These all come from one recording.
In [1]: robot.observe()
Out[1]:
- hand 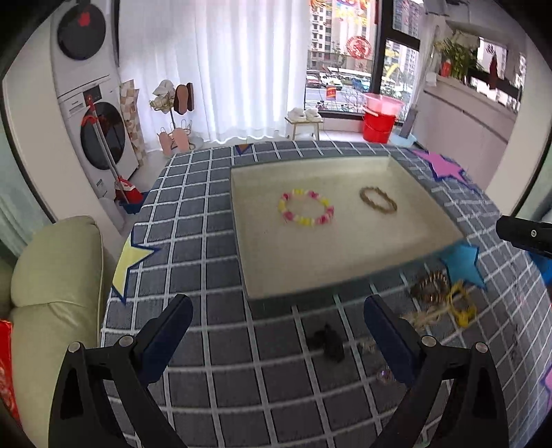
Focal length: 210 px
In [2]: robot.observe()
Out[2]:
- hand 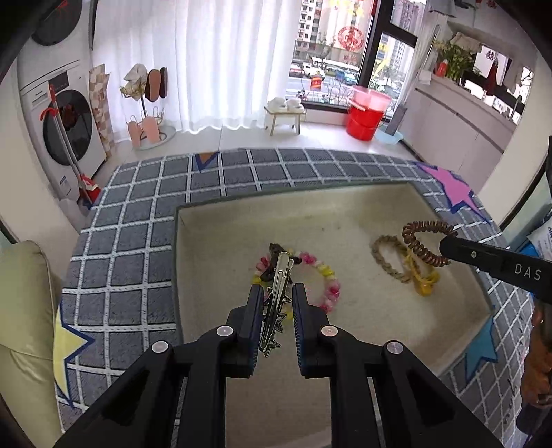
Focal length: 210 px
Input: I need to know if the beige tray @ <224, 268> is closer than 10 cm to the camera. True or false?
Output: False.
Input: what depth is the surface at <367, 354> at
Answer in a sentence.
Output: In camera coordinates, the surface at <367, 354> has a depth of 6.5 cm.
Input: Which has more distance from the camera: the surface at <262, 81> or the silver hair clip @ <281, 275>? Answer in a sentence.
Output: For the silver hair clip @ <281, 275> versus the surface at <262, 81>, the deeper object is the surface at <262, 81>.
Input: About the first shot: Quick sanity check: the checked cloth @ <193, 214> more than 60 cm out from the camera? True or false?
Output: False.
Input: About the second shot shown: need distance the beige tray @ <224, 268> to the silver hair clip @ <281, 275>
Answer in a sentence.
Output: The Euclidean distance from the beige tray @ <224, 268> to the silver hair clip @ <281, 275> measures 6.6 cm.
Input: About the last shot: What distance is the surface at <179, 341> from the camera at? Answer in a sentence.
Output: The surface at <179, 341> lies at roughly 11.2 cm from the camera.
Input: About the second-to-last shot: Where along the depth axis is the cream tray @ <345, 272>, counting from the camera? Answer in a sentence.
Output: Measured from the camera, the cream tray @ <345, 272> is 21.3 cm away.
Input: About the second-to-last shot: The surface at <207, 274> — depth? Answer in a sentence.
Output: The camera sees the surface at <207, 274> at a depth of 21.6 cm.
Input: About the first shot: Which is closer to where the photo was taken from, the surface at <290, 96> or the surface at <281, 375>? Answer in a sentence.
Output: In the depth comparison of the surface at <290, 96> and the surface at <281, 375>, the closer one is the surface at <281, 375>.
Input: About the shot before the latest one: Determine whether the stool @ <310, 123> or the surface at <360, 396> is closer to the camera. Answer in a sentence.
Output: Of the stool @ <310, 123> and the surface at <360, 396>, the shallower in depth is the surface at <360, 396>.
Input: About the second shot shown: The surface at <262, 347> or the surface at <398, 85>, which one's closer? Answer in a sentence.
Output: In the comparison between the surface at <398, 85> and the surface at <262, 347>, the closer to the camera is the surface at <262, 347>.
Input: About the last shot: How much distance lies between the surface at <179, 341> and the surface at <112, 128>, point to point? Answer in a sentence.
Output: As the crow flies, the surface at <179, 341> to the surface at <112, 128> is 192.0 cm.
